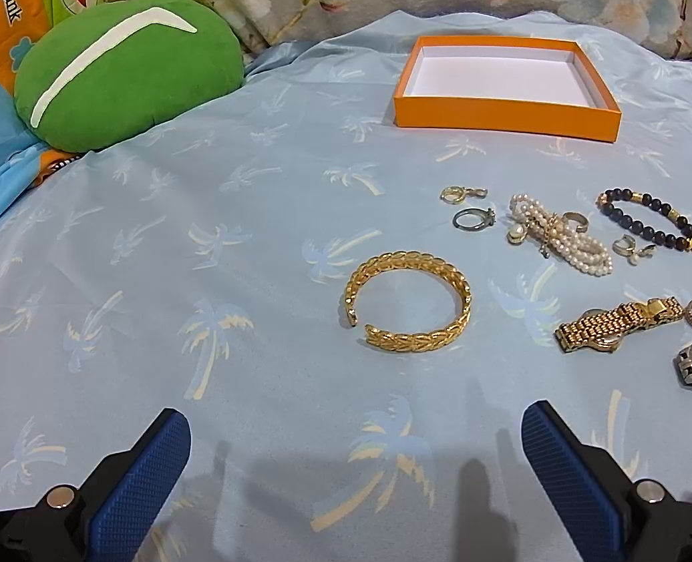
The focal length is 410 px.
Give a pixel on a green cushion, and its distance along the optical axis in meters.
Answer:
(126,79), 0.451 meters

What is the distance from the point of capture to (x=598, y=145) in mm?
298

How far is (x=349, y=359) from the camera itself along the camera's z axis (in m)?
0.172

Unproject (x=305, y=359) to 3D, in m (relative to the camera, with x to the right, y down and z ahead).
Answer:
(-0.018, 0.034, 0.176)

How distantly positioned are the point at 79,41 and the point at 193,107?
222mm

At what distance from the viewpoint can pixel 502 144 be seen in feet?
1.012

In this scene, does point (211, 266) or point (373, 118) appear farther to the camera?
point (373, 118)

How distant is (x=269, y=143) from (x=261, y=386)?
25.9cm

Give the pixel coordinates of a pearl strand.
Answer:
[559, 235]

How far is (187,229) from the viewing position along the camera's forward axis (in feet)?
0.883

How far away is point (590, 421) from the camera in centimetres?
13.1

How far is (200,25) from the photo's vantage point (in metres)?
0.515

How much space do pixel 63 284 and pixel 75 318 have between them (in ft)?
0.167

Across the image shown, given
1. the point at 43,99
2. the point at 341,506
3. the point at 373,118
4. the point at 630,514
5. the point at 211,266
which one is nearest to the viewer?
the point at 630,514

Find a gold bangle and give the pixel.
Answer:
(405, 300)

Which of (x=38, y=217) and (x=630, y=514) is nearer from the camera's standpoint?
(x=630, y=514)

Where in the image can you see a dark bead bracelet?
(649, 219)

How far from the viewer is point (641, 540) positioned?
1.89 inches

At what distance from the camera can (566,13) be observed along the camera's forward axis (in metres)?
0.449

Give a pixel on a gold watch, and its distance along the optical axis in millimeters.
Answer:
[616, 322], 155 millimeters

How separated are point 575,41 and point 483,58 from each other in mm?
127

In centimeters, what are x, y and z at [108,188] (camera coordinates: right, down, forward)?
(-23.7, -9.3, 35.4)

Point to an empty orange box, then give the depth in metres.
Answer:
[505, 119], 0.319 metres
